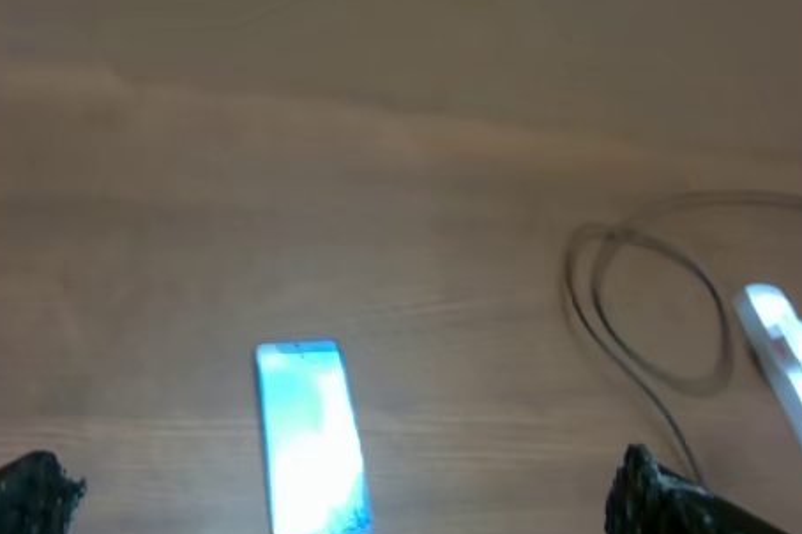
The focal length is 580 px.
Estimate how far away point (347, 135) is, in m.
0.646
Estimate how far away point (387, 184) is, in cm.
62.7
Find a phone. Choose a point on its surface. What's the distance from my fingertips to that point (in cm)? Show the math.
Where the fingertips would meet: pixel (342, 485), depth ≈ 9.5 cm
Phone: pixel (313, 446), depth ≈ 46.0 cm
Ahead = object depth − fingertip depth = 46.0 − 9.5 = 36.5 cm
Right of the fingertips ≈ -2.7 cm
Down from the fingertips ≈ 9.8 cm
Distance = √(ahead² + right² + down²) = √(36.5² + (-2.7)² + 9.8²) = 37.9 cm
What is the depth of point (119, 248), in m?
0.509
